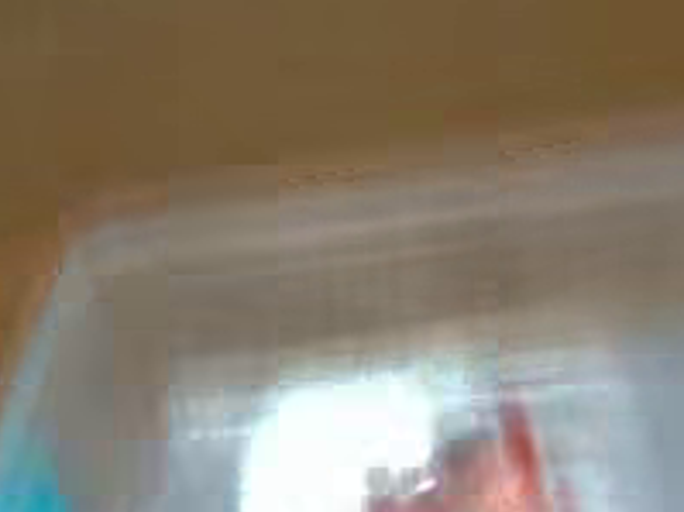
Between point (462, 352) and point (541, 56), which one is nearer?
point (462, 352)

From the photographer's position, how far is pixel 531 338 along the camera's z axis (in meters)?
0.53

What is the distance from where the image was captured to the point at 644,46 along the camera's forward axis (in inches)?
26.93

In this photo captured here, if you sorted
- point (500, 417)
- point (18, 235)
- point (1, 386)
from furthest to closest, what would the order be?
point (18, 235) → point (1, 386) → point (500, 417)

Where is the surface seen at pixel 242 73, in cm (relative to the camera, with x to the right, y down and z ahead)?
(-6.2, -11.3, 67.9)

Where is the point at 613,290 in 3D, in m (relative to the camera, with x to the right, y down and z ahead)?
(0.120, 0.014, 0.512)

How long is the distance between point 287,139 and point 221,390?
214mm

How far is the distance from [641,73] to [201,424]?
35.3cm

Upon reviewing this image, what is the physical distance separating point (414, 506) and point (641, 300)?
0.16 metres

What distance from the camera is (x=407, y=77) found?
687mm

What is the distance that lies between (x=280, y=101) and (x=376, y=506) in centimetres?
32.7

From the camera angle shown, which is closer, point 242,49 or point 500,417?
point 500,417

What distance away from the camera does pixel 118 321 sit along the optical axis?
505mm

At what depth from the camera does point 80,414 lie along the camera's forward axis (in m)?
0.47

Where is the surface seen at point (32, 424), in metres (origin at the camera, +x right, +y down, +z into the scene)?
(-0.115, 0.061, 0.415)

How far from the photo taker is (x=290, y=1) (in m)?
0.65

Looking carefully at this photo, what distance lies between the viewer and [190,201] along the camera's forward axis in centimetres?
72.9

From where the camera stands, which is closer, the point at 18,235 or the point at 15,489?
the point at 15,489

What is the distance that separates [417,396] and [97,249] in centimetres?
15.3

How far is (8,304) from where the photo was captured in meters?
0.67

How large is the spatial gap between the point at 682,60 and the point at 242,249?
0.34m

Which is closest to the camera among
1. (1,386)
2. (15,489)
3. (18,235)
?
(15,489)

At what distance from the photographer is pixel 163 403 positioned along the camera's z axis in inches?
21.26
